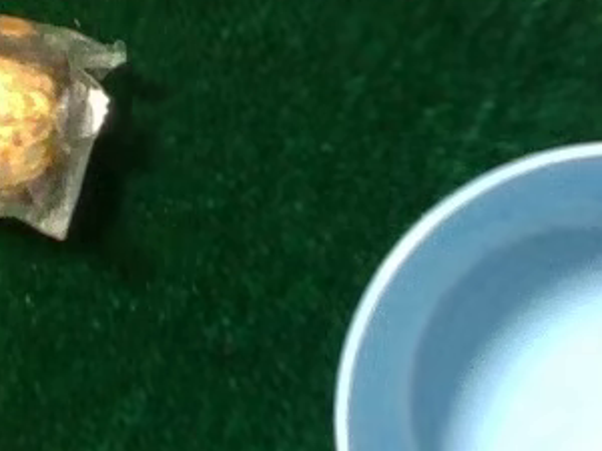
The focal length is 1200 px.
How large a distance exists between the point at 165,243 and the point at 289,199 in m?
0.034

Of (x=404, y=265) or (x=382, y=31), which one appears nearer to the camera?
(x=404, y=265)

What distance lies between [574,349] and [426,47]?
0.083 meters

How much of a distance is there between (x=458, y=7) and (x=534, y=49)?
0.022 m

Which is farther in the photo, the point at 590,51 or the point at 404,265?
the point at 590,51

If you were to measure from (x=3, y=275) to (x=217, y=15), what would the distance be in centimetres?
8.6

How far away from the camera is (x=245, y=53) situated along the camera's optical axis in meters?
0.306

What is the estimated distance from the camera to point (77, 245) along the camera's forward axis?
0.309 m

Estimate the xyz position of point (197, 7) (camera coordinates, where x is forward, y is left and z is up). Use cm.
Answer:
(30.7, 2.6, 5.5)

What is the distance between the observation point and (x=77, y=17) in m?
0.310

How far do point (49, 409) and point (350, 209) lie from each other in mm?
92

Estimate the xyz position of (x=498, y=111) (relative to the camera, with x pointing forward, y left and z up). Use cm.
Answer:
(29.9, -4.9, 2.8)

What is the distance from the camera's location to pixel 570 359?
29.3 cm

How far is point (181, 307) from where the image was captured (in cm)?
30.6

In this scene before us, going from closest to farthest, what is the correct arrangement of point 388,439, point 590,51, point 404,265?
1. point 404,265
2. point 388,439
3. point 590,51

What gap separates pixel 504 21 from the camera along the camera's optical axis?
0.983 feet

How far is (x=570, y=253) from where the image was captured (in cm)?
29.1

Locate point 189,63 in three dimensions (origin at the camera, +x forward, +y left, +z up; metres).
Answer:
(0.307, 0.028, 0.041)

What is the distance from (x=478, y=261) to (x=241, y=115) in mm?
70

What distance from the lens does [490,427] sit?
294mm

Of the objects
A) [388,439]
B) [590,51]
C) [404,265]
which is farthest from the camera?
[590,51]

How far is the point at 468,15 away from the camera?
0.301 meters

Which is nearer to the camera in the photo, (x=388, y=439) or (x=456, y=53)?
(x=388, y=439)
